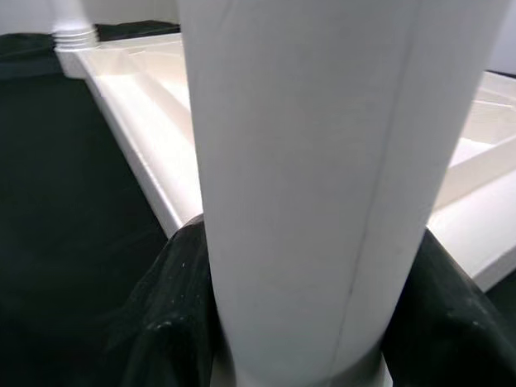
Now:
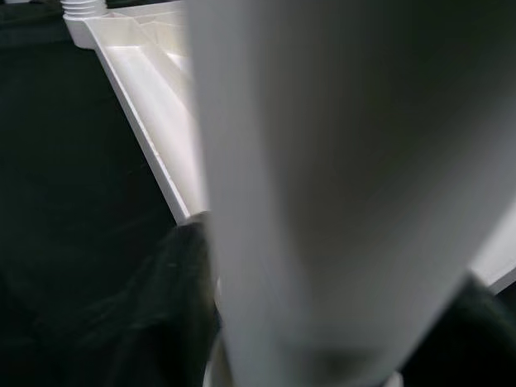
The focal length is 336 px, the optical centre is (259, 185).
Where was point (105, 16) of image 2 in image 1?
[96, 48]
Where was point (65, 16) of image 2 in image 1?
[57, 49]
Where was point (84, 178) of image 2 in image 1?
[76, 198]
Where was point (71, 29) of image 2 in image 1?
[62, 60]
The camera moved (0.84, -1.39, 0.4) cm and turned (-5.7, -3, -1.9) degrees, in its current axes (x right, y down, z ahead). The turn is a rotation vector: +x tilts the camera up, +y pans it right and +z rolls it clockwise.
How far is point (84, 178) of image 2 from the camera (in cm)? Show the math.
Same point in image 1: (76, 198)
Lens distortion: small
Without the rotation = (76, 198) rotated by (5.7, 3, 1.9) degrees = (98, 159)
Shift in y = 159 − 178 = -19 px
Pixels from centre = 159 − 185 = -26 px
Depth = (focal length × move down − pixels from centre × move ahead) ÷ shift = (336 × (-1.39) − (-26) × 0.4) ÷ (-19) = (-467.04 − (-10.4)) ÷ (-19) = -456.64 ÷ (-19) = 24.0 cm
